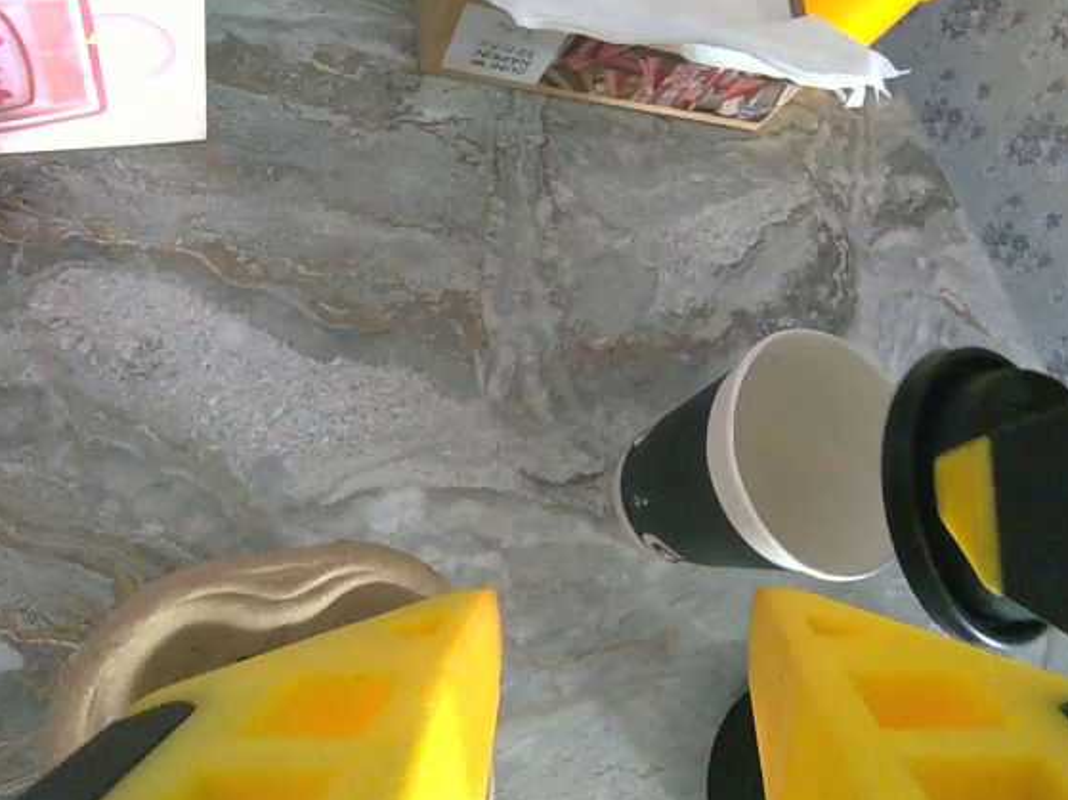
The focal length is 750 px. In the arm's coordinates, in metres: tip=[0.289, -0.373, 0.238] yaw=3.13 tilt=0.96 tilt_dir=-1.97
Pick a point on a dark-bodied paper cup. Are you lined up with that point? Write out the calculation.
Dark-bodied paper cup: at (732, 464)
Spot straight below the gripper: (336, 663)
Error right in the picture ≈ 0.096 m
Error up in the picture ≈ 0.059 m
Picture right, in the arm's axes = (cos(yaw), sin(yaw)) = (cos(3.13), sin(3.13)) = (-1.000, 0.012)
Picture up, in the arm's axes = (-sin(yaw), cos(yaw)) = (-0.012, -1.000)
Move = error right × picture right + error up × picture up = 0.096 × (-1.000, 0.012) + 0.059 × (-0.012, -1.000) = (-0.097, -0.058) m
Goal = tip + move = (0.289, -0.373) + (-0.097, -0.058) = (0.192, -0.431) m
Distance to move = √((-0.097)² + (-0.058)²) = 0.113 m
Lined up (within 0.02 m)? 0.113 ≥ 0.02, so no
